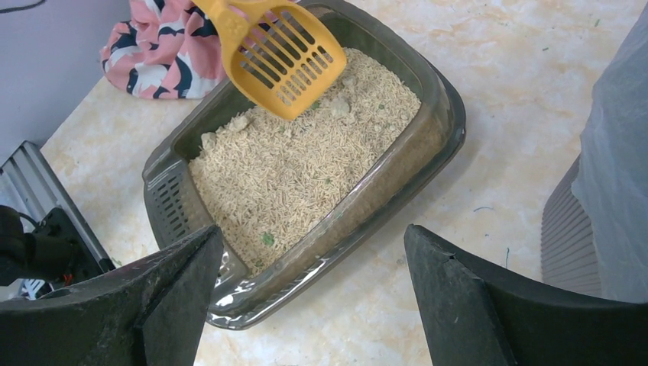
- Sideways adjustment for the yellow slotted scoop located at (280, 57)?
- 0.042 m to the left
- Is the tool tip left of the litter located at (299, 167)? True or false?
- False
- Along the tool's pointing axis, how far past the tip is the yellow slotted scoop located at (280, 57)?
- 0.244 m
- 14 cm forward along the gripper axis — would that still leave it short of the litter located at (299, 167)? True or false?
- True
